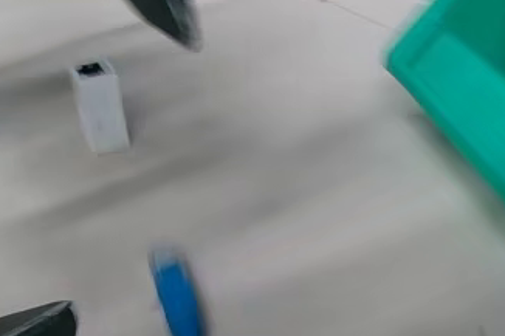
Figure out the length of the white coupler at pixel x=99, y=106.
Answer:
1.5 in
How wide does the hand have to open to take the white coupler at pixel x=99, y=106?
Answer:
0.7 in
